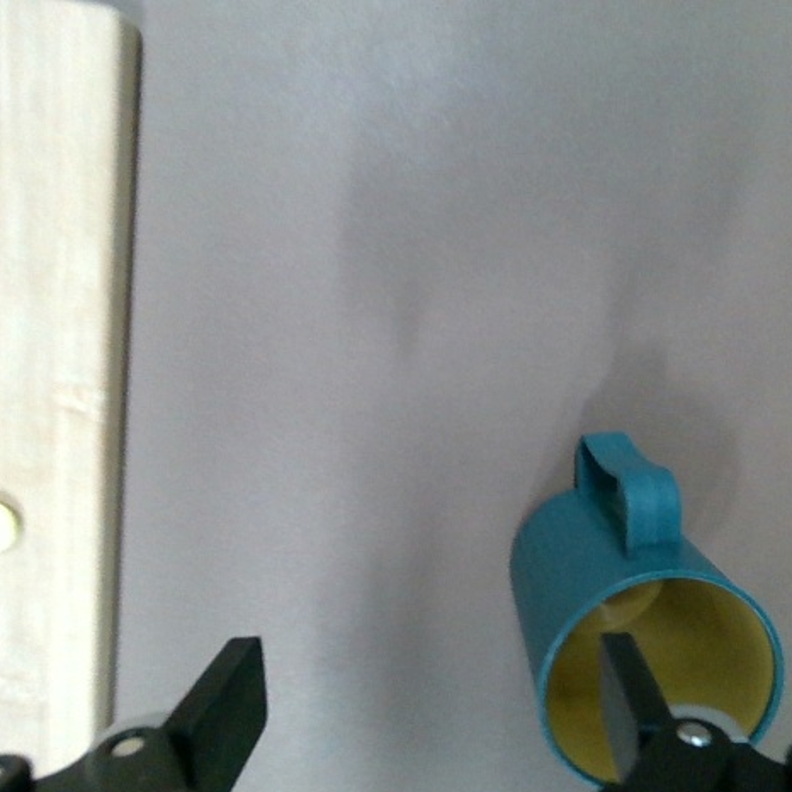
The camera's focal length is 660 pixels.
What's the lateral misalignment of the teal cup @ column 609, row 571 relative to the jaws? That's 0.052 meters to the right.
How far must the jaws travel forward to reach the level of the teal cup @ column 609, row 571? About 0.039 meters, forward only.
